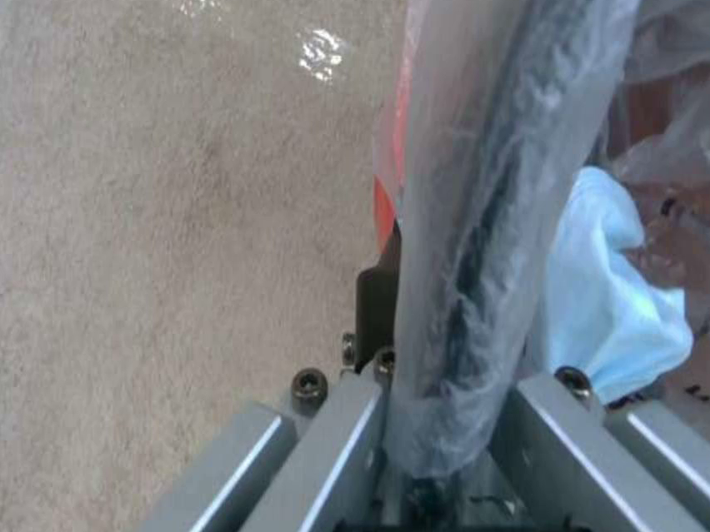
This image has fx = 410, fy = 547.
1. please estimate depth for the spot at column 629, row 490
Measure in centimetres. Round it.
Around 6 cm
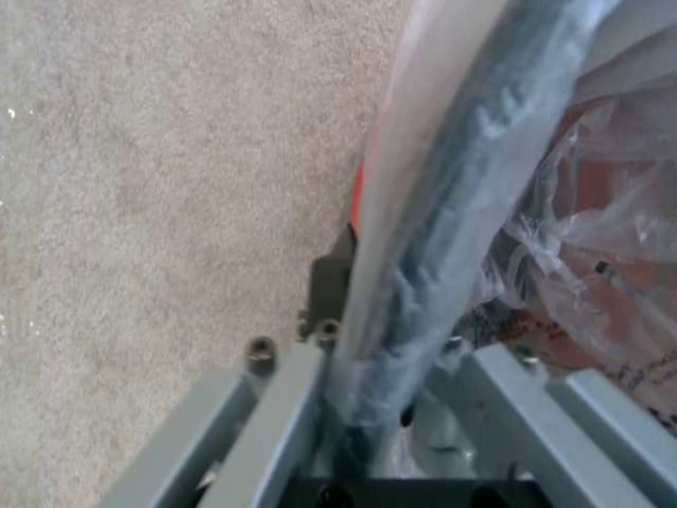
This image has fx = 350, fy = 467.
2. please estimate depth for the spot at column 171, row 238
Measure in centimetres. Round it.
Around 31 cm
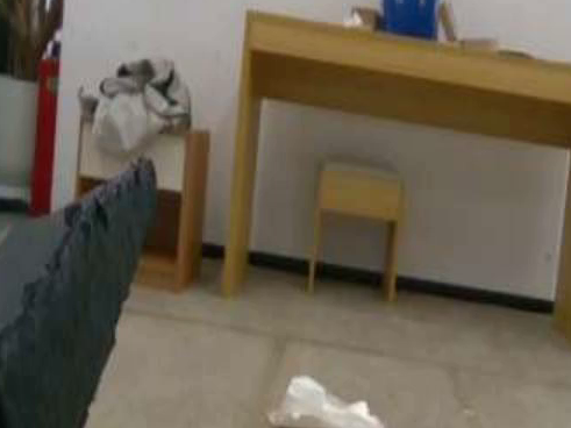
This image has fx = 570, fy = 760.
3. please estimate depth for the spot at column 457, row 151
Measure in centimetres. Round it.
Around 242 cm
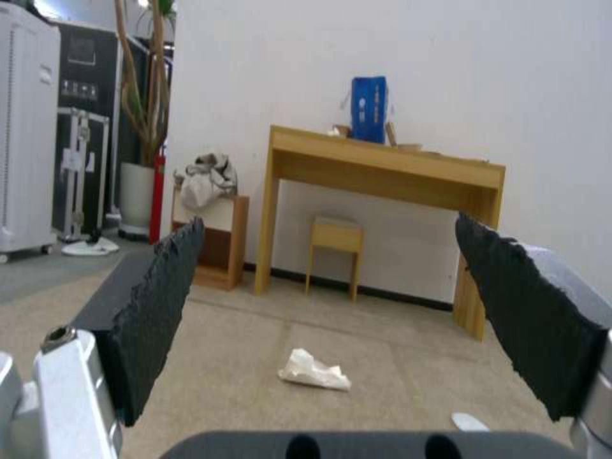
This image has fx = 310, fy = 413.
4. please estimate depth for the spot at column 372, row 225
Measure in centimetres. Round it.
Around 231 cm
